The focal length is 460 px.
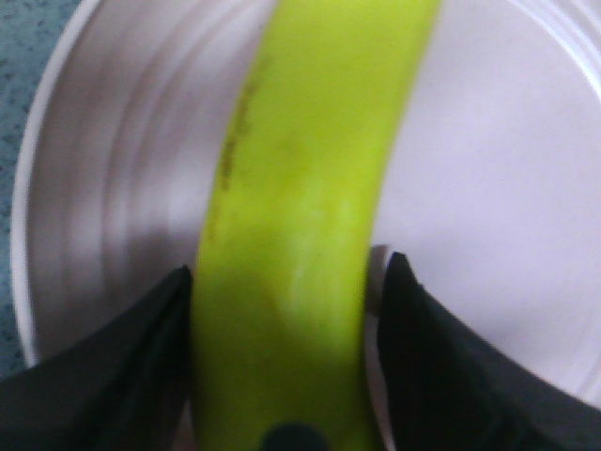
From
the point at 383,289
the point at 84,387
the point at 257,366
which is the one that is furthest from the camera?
the point at 383,289

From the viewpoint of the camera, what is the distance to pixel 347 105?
0.102 meters

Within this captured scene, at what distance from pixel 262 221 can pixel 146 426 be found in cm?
4.4

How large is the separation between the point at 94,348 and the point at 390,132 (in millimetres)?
76

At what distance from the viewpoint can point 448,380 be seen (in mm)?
85

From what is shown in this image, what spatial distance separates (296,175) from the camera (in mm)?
97

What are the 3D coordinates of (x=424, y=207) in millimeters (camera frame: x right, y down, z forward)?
(37, 1, 138)

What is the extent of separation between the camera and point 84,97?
0.369 feet

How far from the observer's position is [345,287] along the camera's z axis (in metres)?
0.098

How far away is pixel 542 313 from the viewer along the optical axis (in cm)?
14.2

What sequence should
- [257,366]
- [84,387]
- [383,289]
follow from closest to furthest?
[84,387] < [257,366] < [383,289]

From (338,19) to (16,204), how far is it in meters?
0.083

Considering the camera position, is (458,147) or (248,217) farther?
(458,147)

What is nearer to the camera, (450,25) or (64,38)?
(64,38)

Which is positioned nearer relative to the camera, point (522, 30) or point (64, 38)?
point (64, 38)

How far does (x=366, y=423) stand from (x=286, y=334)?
0.099 ft

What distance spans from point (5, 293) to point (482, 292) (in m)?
0.134

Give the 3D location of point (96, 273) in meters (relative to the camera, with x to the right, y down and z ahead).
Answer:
(-0.051, 0.017, 0.116)

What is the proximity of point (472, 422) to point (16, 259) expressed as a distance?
97 millimetres

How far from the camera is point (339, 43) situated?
4.08 inches

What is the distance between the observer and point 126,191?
122 millimetres

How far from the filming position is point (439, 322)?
0.093m

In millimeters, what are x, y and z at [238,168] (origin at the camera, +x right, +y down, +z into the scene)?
(-14, -8, 100)
